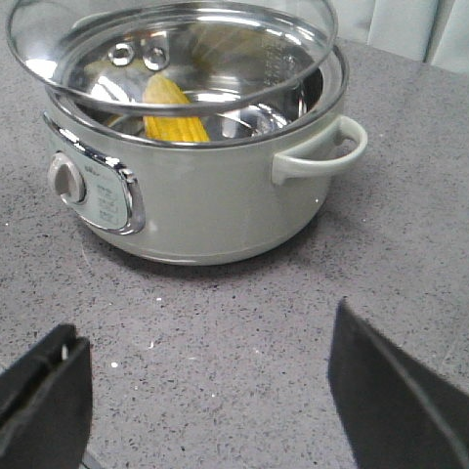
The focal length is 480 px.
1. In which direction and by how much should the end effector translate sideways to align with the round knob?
My estimate is 10.2 centimeters to the left.
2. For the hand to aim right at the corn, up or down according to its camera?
Up, in the image.
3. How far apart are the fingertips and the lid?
40.8 centimeters.
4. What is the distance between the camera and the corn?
44.0 centimeters.
